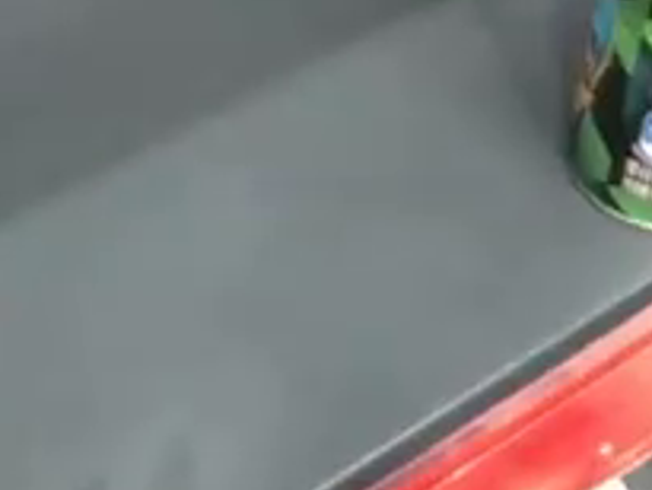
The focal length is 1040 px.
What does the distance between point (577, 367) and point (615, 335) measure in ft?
0.048

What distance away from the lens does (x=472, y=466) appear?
0.268m

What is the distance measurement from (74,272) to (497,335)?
0.125 metres

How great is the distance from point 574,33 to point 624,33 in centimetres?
8.8

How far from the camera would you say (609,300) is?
292mm

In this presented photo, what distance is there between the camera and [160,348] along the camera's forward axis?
0.952 ft

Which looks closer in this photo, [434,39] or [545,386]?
[545,386]

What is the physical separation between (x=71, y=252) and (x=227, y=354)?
6.3 cm

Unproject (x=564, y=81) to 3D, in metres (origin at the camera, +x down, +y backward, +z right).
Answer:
(-0.052, -0.349, 0.077)

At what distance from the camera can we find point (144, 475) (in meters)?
0.264

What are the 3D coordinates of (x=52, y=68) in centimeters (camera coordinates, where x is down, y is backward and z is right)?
(-6.1, -36.8, -9.6)

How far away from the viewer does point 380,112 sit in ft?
1.131

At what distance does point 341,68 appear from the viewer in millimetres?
359

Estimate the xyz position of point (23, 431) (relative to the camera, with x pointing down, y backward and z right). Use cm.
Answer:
(5.1, -27.5, -8.2)

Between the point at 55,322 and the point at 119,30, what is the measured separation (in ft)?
0.418

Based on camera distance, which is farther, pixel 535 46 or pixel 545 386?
pixel 535 46

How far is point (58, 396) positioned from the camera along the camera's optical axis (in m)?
0.282

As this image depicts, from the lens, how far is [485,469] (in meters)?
0.270

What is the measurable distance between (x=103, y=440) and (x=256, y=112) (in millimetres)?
127

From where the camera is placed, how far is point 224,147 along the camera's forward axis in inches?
13.33
